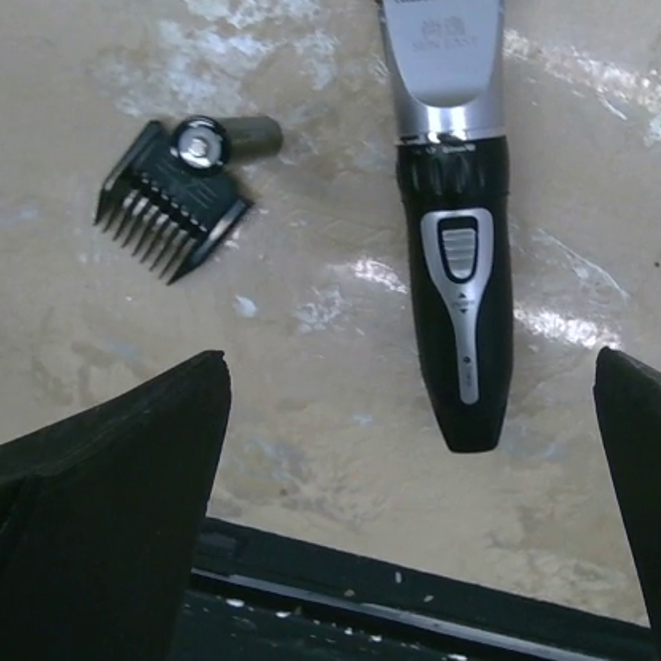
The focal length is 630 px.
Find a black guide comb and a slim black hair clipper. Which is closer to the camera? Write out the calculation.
Black guide comb: at (172, 203), depth: about 24.4 cm
Slim black hair clipper: at (441, 11), depth: about 20.6 cm
Depths: 20.6 < 24.4
Closer to the camera: slim black hair clipper
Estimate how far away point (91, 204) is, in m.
0.255
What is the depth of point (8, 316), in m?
0.269
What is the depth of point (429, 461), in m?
0.285
